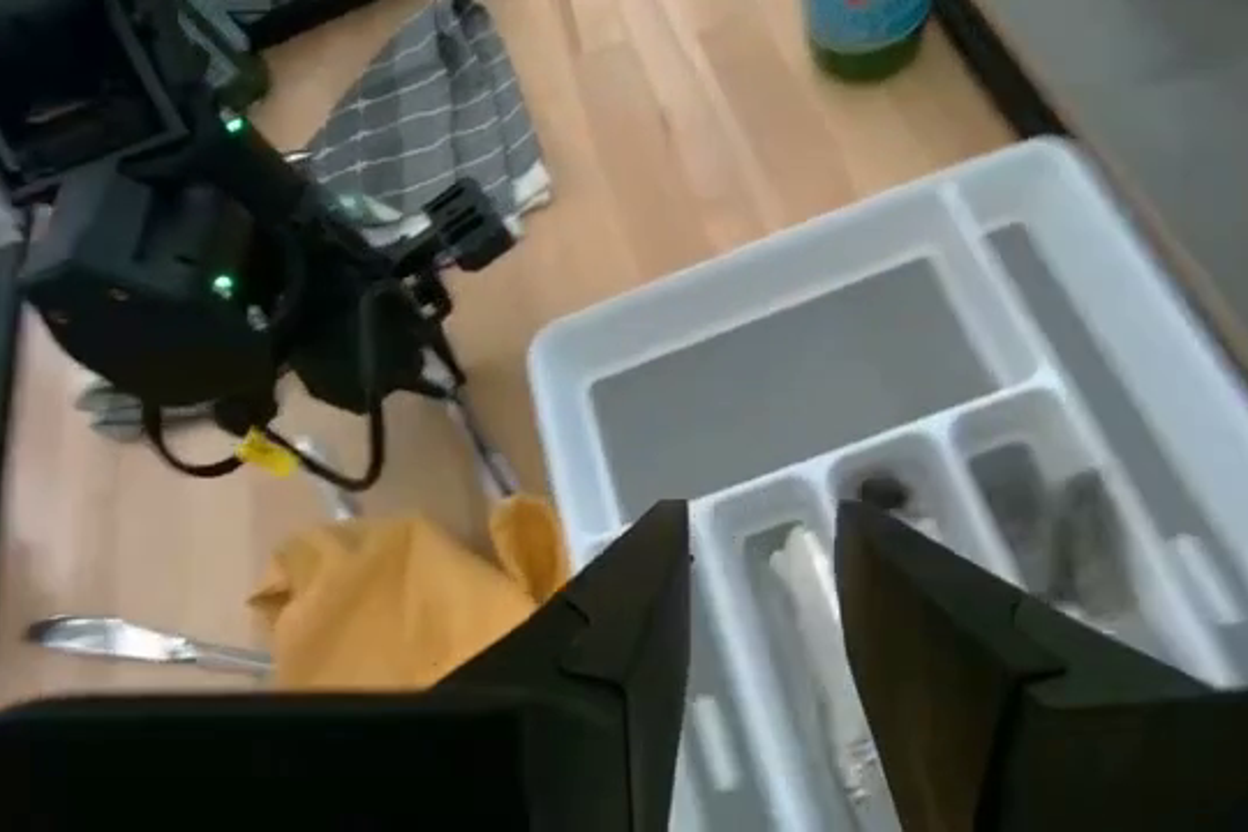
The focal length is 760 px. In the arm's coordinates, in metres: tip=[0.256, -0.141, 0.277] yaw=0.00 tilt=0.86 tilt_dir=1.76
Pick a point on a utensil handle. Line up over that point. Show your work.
Utensil handle: at (229, 659)
Where the gripper would land: (837, 718)
Error right in the image ≈ -0.343 m
Error up in the image ≈ 0.037 m
Image right, in the arm's axes = (cos(yaw), sin(yaw)) = (cos(0.00), sin(0.00)) = (1.000, 0.000)
Image up, in the arm's axes = (-sin(yaw), cos(yaw)) = (0.000, 1.000)
Move = error right × image right + error up × image up = -0.343 × (1.000, 0.000) + 0.037 × (0.000, 1.000) = (-0.343, 0.037) m
New position = tip + move = (0.256, -0.141) + (-0.343, 0.037) = (-0.087, -0.104) m
Length of the move = √((-0.343)² + 0.037²) = 0.345 m
Lined up before the move (within 0.02 m)? 0.345 ≥ 0.02, so no
